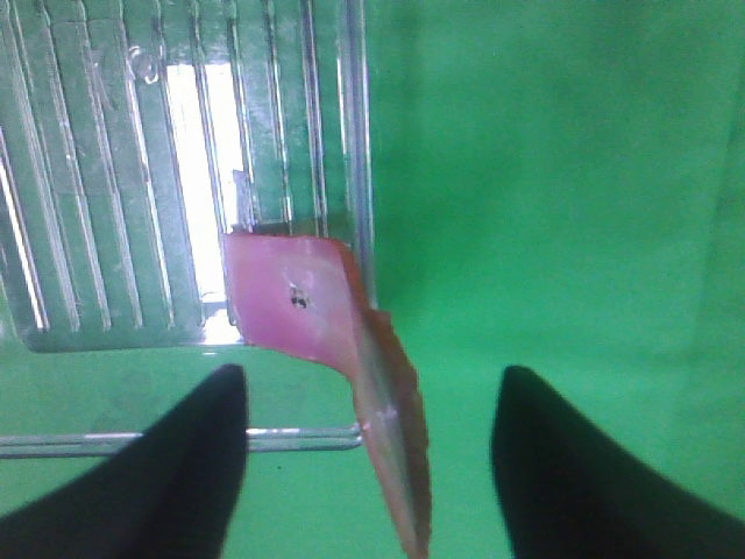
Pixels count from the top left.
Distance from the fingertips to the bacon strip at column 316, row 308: 6.8 centimeters.
